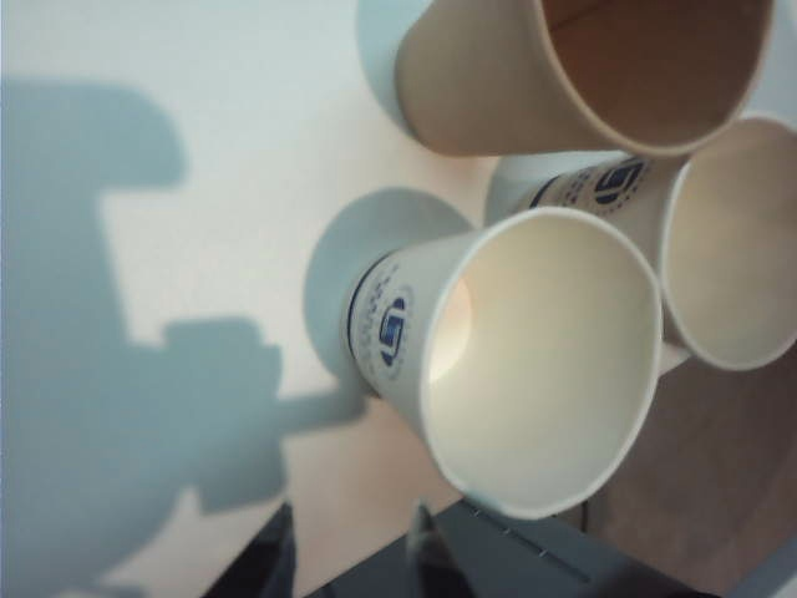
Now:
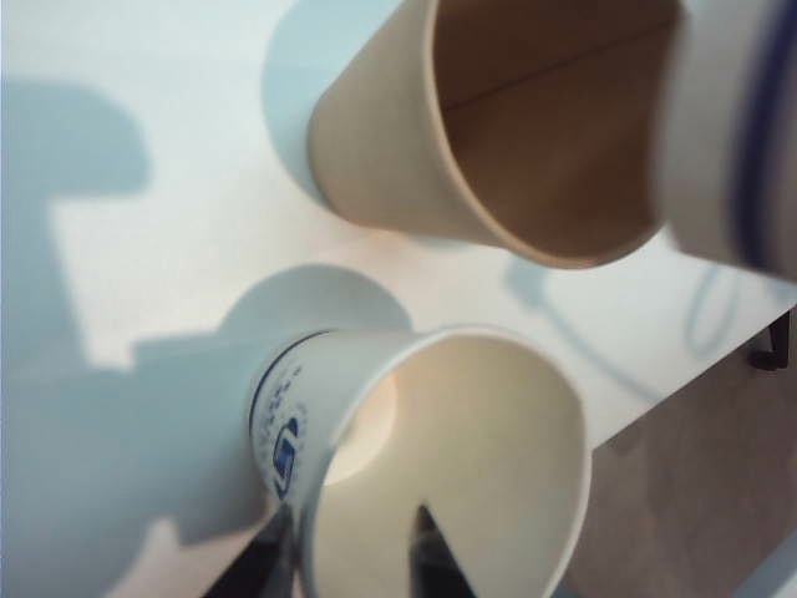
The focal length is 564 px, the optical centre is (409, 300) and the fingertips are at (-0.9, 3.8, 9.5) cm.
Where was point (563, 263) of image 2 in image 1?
[653, 150]
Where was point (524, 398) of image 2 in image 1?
[598, 290]
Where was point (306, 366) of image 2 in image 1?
[403, 263]
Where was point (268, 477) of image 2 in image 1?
[372, 358]
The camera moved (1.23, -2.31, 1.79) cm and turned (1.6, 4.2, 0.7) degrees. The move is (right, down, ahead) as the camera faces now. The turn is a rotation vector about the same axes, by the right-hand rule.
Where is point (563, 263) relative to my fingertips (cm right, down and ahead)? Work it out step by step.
In image 1: (653, 150)
Lens distortion: small
With the camera's turn undone = (653, 150) rotated by (-1.6, -4.2, -0.7) degrees = (602, 168)
Shift in y = 168 - 263 = -95 px
Pixels from centre = 168 - 300 = -132 px
Depth = (focal length * move down - pixels from centre * move ahead) / shift = (564 * (-2.31) - (-132) * 1.79) / (-95) = (-1302.84 - (-236.28)) / (-95) = -1066.56 / (-95) = 11.2 cm
Right of the camera = (x - centre x) * depth / focal length = (563 - 409) * 11.2 / 564 = 3.1 cm
Down from the camera = (y - centre y) * depth / focal length = (263 - 300) * 11.2 / 564 = -0.7 cm
Offset = (right, down, depth) - fingertips = (3.1, -0.7, 11.2) - (-0.9, 3.8, 9.5) = (4.0, -4.5, 1.7) cm
Between the fingers? no
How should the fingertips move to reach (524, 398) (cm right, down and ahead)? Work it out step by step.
In image 1: (598, 290)
Lens distortion: small
With the camera's turn undone = (598, 290) rotated by (-1.6, -4.2, -0.7) degrees = (553, 304)
Shift in y = 304 - 398 = -94 px
Pixels from centre = 304 - 300 = 4 px
Depth = (focal length * move down - pixels from centre * move ahead) / shift = (564 * (-2.31) - 4 * 1.79) / (-94) = (-1302.84 - 7.16) / (-94) = -1310 / (-94) = 13.9 cm
Right of the camera = (x - centre x) * depth / focal length = (524 - 409) * 13.9 / 564 = 2.8 cm
Down from the camera = (y - centre y) * depth / focal length = (398 - 300) * 13.9 / 564 = 2.4 cm
Offset = (right, down, depth) - fingertips = (2.8, 2.4, 13.9) - (-0.9, 3.8, 9.5) = (3.7, -1.4, 4.4) cm
Between the fingers? no
